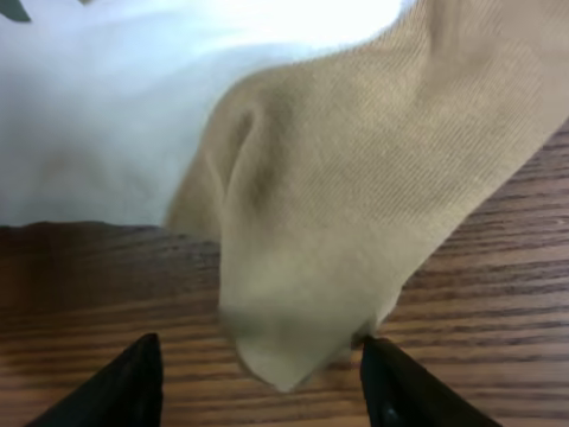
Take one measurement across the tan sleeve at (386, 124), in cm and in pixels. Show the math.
True span ~ 4.9 cm
Edge pixels: (318, 60), (474, 207)
Apparent span = sqrt((474 - 318)**2 + (207 - 60)**2) = 214 px
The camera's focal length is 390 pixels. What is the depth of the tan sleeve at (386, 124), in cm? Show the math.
Distance = focal length * true span / apparent span = 390 * 4.9 / 214 = 8.9 cm
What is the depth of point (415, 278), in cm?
9.9
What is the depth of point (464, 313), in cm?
9.8
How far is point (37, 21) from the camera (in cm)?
10.9
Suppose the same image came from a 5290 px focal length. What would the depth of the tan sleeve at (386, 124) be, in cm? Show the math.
Distance = focal length * true span / apparent span = 5290 * 4.9 / 214 = 121.1 cm
